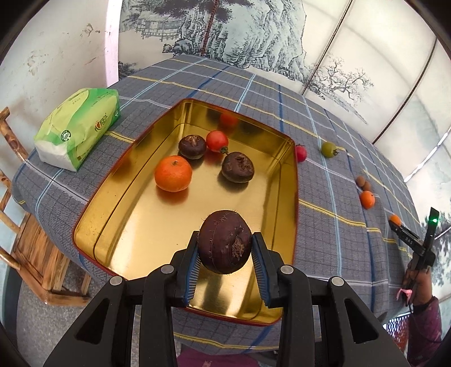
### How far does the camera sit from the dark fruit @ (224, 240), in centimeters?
9.5 centimeters.

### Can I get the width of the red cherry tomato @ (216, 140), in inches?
1.2 inches.

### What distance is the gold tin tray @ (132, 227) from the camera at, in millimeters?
157 millimeters.

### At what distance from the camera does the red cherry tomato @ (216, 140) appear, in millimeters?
221 millimeters.

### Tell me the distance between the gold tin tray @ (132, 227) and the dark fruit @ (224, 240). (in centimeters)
11.4 centimeters.

